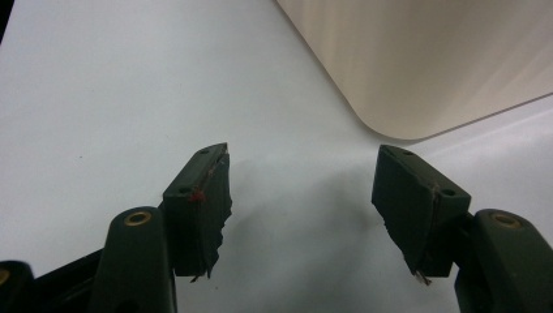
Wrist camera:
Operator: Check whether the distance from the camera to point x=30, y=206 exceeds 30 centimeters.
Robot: no
